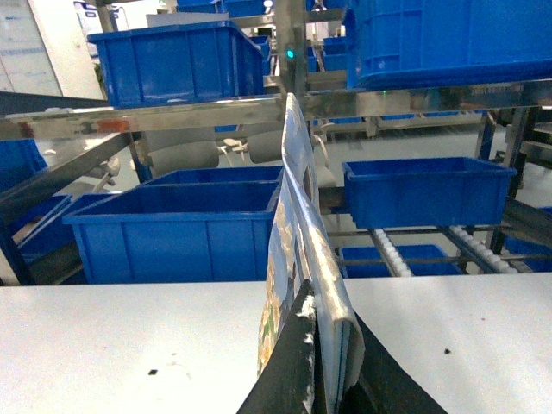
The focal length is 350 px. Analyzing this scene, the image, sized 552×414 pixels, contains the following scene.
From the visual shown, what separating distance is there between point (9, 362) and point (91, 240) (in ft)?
0.897

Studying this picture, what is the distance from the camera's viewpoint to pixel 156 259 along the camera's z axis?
763 mm

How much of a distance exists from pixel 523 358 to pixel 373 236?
0.571 metres

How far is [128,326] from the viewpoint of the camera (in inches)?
24.04

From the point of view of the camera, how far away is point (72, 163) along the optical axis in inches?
40.81

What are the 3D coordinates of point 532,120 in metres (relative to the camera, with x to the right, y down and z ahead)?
(0.777, -0.297, 1.091)

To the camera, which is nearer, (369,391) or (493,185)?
(369,391)

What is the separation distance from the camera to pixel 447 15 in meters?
0.471

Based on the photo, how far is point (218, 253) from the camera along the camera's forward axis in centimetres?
74.4

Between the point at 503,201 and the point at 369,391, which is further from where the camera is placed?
the point at 503,201

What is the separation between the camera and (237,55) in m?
0.797

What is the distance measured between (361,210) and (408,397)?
1021 mm

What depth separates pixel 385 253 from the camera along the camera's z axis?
90.6cm

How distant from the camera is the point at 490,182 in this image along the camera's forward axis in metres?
1.025

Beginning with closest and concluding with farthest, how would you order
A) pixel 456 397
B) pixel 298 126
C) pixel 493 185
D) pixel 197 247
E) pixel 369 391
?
pixel 369 391 < pixel 298 126 < pixel 456 397 < pixel 197 247 < pixel 493 185

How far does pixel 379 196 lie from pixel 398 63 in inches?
23.03

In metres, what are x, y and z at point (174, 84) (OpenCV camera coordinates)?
(-0.256, -0.302, 0.803)

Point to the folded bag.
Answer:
[297, 259]
